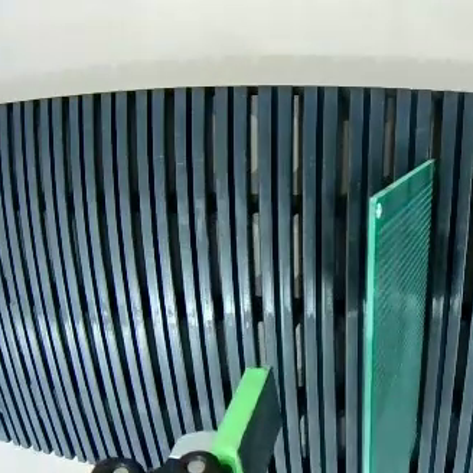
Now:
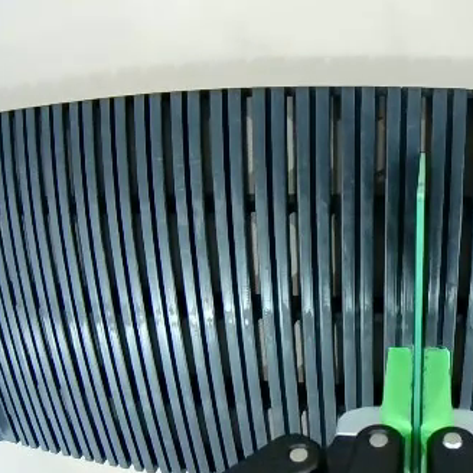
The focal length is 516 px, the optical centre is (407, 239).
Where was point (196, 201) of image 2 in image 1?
[198, 200]
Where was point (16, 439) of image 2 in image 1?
[7, 438]
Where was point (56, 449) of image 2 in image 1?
[49, 449]
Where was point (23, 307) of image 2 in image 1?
[17, 305]
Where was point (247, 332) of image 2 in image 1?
[247, 335]
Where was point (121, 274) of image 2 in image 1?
[119, 274]
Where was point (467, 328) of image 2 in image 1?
[471, 333]
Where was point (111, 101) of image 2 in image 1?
[112, 96]
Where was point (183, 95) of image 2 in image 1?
[188, 92]
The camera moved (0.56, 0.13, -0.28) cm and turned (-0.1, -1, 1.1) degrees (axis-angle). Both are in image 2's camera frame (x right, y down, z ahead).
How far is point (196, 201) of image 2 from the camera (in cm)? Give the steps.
Same point in image 1: (198, 200)
Lens distortion: too large to triangulate
Depth ≈ 18.2 cm
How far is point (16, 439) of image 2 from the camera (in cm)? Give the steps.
Same point in image 1: (7, 438)
Lens distortion: too large to triangulate
Depth ≈ 21.7 cm
